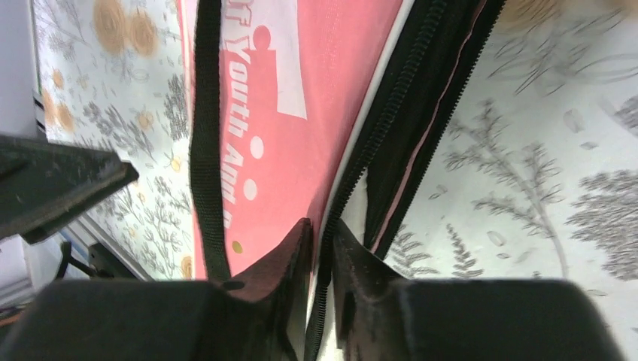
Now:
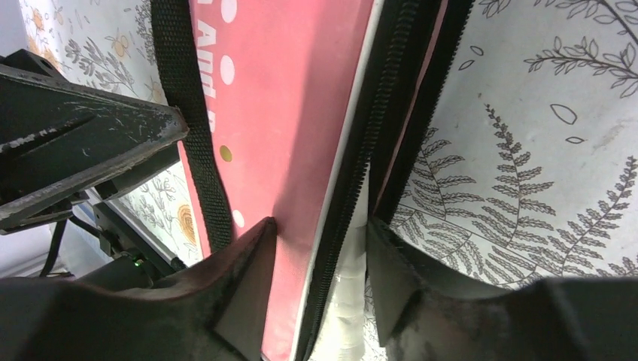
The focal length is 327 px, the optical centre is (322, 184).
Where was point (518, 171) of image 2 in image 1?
[468, 270]
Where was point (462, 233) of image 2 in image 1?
hidden
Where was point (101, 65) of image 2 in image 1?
[121, 129]
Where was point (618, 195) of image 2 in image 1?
hidden
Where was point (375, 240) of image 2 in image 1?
on the gripper
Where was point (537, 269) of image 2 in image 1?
hidden
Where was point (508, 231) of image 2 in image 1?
hidden
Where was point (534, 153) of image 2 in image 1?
[478, 259]
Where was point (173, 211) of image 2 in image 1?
[177, 260]
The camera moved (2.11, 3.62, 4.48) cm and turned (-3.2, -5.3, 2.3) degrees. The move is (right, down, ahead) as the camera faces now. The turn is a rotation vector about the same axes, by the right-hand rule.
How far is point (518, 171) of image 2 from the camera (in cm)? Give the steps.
In image 1: (468, 270)
Lens distortion: small
Without the rotation = (468, 270) rotated by (3.2, 5.3, -2.3) degrees = (507, 248)
Disparity in y = 248 - 171 = 77 px
Pixels from centre = 248 - 184 = 64 px
Depth = (focal length * move down - pixels from centre * move ahead) / disparity = (327 * 3.62 - 64 * 4.48) / 77 = (1183.74 - 286.72) / 77 = 897.02 / 77 = 11.6 cm
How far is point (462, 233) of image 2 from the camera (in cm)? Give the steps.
In image 1: hidden, so can't triangulate
Estimated depth: about 13.5 cm
